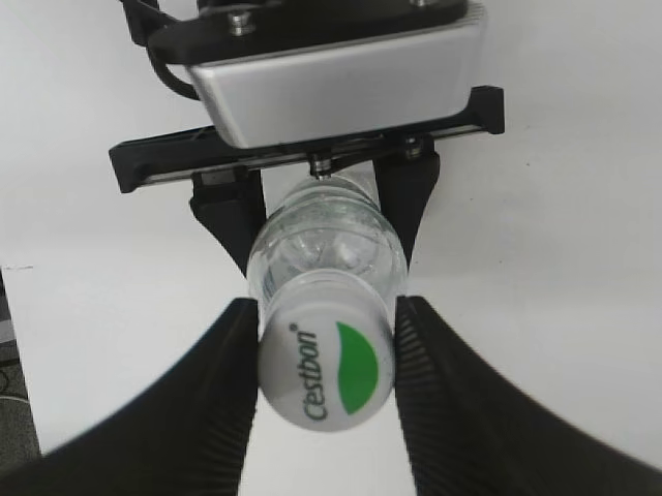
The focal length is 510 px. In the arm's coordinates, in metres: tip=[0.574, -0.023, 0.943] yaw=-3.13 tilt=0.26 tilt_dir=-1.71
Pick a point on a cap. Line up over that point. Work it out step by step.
Cap: at (328, 366)
Going straight down, the gripper lands at: (328, 336)
Gap right in the picture ≈ -0.001 m
Gap up in the picture ≈ -0.003 m
Picture right, in the arm's axes = (cos(yaw), sin(yaw)) = (cos(-3.13), sin(-3.13)) = (-1.000, -0.012)
Picture up, in the arm's axes = (-sin(yaw), cos(yaw)) = (0.012, -1.000)
Move = gap right · picture right + gap up · picture up = -0.001 · (-1.000, -0.012) + (-0.003) · (0.012, -1.000) = (0.001, 0.003) m
Target = tip + move = (0.574, -0.023) + (0.001, 0.003) = (0.575, -0.020) m
Length of the move = √(0.001² + 0.003²) = 0.003 m
Lined up before the move (within 0.02 m)? 0.003 < 0.02, so yes
